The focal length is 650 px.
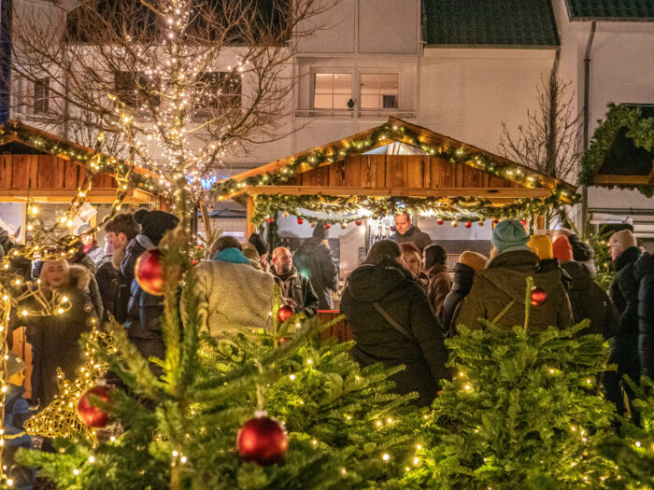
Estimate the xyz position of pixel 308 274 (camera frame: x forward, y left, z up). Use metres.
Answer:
(11.62, 0.32, -0.53)

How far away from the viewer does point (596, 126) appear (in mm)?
18359

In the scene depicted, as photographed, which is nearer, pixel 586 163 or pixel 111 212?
pixel 111 212

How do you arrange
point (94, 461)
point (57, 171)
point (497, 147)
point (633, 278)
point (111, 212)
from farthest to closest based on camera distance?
point (497, 147), point (57, 171), point (633, 278), point (111, 212), point (94, 461)

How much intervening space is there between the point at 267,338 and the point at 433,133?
7985mm

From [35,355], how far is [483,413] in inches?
189

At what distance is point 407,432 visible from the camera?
10.7 feet

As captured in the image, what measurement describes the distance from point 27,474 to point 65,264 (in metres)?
2.40

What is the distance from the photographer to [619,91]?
1867cm

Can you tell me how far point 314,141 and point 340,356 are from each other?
17.0 metres

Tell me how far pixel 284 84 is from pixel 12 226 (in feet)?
29.0

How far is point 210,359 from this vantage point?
354 centimetres

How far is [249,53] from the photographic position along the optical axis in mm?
15734

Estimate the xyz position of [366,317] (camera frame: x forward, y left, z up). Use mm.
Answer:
(5016, -304, -559)

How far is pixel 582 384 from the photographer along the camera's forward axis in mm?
4191

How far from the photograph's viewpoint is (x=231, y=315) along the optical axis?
486 centimetres

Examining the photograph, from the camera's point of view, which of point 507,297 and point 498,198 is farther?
point 498,198

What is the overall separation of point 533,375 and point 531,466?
1.70 feet

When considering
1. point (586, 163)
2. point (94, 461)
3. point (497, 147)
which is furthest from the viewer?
point (497, 147)

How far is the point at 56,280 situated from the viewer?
666cm

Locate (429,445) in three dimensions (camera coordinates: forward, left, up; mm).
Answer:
(4039, -631, -1240)

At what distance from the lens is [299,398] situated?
3.12 meters
